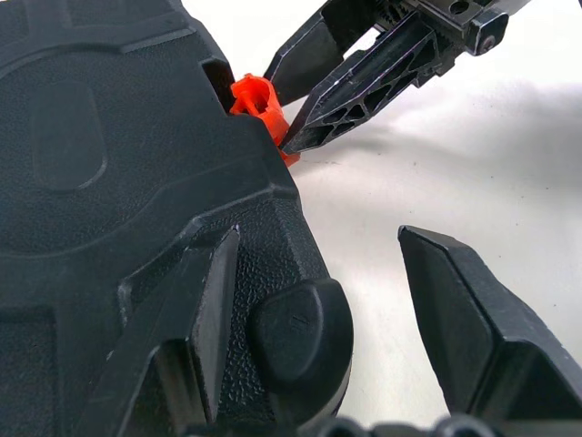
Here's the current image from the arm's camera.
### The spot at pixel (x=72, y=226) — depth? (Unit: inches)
4.3 in from the camera.

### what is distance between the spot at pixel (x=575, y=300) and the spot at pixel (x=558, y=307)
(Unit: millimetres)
Close to 8 mm.

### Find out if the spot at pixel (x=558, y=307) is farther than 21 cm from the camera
No.

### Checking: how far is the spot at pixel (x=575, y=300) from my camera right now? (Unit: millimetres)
About 151 mm.

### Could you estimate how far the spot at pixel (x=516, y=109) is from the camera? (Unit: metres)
Maybe 0.215 m.

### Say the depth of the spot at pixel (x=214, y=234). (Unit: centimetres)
About 10.4 cm.

